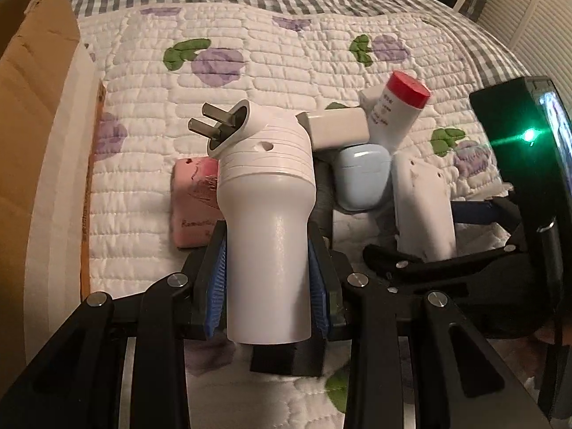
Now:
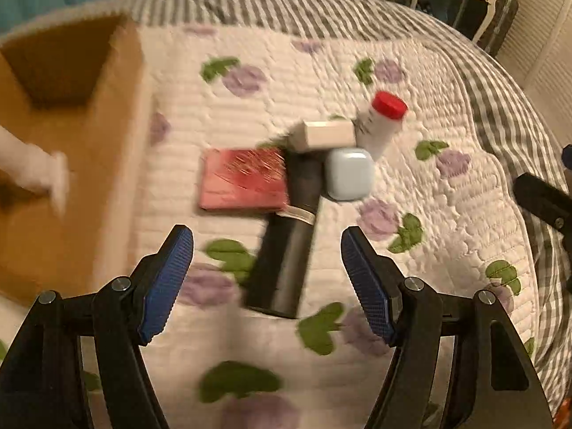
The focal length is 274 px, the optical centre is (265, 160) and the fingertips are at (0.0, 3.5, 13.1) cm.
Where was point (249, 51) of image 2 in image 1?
[223, 30]
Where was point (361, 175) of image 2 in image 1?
[379, 178]
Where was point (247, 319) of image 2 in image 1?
[260, 385]
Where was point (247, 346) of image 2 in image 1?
[267, 423]
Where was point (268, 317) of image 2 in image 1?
[287, 379]
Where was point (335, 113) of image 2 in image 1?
[334, 101]
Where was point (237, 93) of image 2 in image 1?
[210, 83]
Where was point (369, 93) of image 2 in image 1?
[370, 74]
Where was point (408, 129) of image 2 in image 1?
[419, 116]
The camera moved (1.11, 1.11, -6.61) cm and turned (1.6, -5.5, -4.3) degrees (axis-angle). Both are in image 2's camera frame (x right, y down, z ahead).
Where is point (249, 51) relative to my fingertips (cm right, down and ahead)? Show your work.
In image 1: (223, 30)
Lens distortion: too large to triangulate
Estimated depth ≈ 31.5 cm
Right of the camera ≈ -1.9 cm
Down from the camera ≈ -13.4 cm
Offset = (right, down, depth) - fingertips = (-1.9, -13.4, 31.5) - (0.0, 3.5, 13.1) = (-1.9, -16.9, 18.4) cm
Would closing now pinch that exact spot? no
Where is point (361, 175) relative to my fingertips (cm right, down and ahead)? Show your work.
In image 1: (379, 178)
Lens distortion: small
Without the rotation = (379, 178) rotated by (-1.6, 5.5, 4.3) degrees = (410, 197)
Parallax in x = 410 - 361 = 49 px
Pixels from centre = 410 - 265 = 145 px
Depth = (focal length × move right - pixels from centre × move ahead) / parallax = (274 × 1.11 - 145 × (-6.61)) / 49 = (304.14 - (-958.45)) / 49 = 1262.59 / 49 = 25.8 cm
Right of the camera ≈ 9.4 cm
Down from the camera ≈ 1.4 cm
Offset = (right, down, depth) - fingertips = (9.4, 1.4, 25.8) - (0.0, 3.5, 13.1) = (9.4, -2.1, 12.7) cm
Would closing now pinch that exact spot? no
